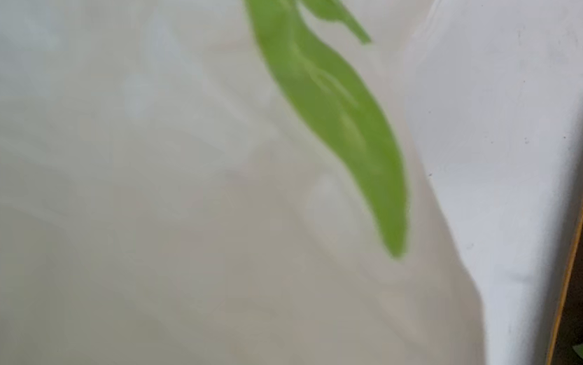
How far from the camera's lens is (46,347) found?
0.22 meters

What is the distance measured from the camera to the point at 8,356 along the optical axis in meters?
0.23

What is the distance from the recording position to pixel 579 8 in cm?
25.5

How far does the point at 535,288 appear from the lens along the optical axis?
0.25 meters

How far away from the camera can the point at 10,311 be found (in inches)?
8.78

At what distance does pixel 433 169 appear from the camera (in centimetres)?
24.4

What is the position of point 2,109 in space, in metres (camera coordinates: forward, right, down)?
(0.224, -0.109, -0.029)

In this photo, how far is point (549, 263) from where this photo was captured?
9.83 inches

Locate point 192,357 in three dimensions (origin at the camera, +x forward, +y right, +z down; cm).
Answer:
(22.6, -3.7, 6.8)

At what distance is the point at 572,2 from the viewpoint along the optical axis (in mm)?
254

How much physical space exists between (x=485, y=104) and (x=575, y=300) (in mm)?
113

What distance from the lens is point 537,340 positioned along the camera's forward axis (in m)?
0.25

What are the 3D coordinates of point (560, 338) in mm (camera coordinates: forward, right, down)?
(229, 142, 79)
